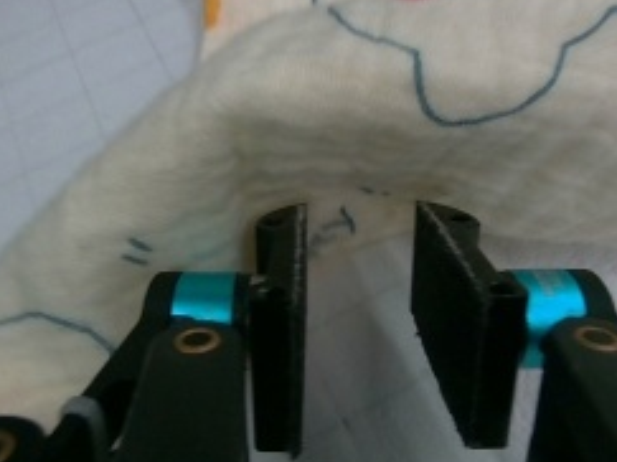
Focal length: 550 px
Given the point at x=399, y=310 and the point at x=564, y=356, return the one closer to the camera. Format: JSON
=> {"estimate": "point at x=564, y=356"}
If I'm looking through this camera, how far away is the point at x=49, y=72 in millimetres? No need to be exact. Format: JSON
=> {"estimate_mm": 170}
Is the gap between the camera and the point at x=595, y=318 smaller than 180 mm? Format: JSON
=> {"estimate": true}
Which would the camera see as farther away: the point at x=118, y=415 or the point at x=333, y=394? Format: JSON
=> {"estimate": "point at x=333, y=394"}
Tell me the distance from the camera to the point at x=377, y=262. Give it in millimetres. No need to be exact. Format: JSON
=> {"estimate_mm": 114}
